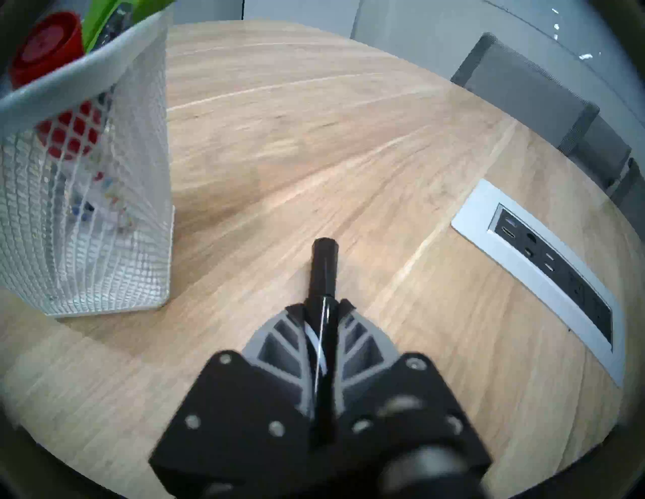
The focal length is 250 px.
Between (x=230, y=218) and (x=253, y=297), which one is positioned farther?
(x=230, y=218)

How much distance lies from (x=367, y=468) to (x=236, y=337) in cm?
8.7

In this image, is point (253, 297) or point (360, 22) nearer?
point (253, 297)

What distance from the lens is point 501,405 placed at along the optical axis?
0.376 ft

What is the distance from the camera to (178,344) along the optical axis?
0.105 metres

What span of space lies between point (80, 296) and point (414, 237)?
0.671 feet

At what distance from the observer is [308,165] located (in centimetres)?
20.7

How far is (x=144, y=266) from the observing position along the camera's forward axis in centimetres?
9.7

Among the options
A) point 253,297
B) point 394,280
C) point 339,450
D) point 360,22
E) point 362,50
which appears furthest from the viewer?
point 360,22

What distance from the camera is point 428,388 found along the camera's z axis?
6.4 cm

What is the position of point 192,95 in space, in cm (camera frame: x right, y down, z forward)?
(-14.3, -16.6, 25.0)

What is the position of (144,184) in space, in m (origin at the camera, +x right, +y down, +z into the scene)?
(-0.065, -0.022, 0.084)

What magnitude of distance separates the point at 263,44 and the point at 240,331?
1.780ft

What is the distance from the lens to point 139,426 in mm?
81

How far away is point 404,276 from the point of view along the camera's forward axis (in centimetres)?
15.7

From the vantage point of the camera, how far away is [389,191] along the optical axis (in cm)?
20.9

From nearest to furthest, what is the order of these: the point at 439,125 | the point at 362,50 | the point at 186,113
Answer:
the point at 186,113 → the point at 439,125 → the point at 362,50

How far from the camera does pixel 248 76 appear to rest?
310 millimetres

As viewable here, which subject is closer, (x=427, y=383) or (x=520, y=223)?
(x=427, y=383)

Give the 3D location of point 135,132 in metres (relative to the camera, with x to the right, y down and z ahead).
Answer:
(-0.059, -0.036, 0.069)

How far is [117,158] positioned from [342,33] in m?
2.783

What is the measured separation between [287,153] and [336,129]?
7.8 centimetres

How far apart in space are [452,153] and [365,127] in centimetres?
11.3
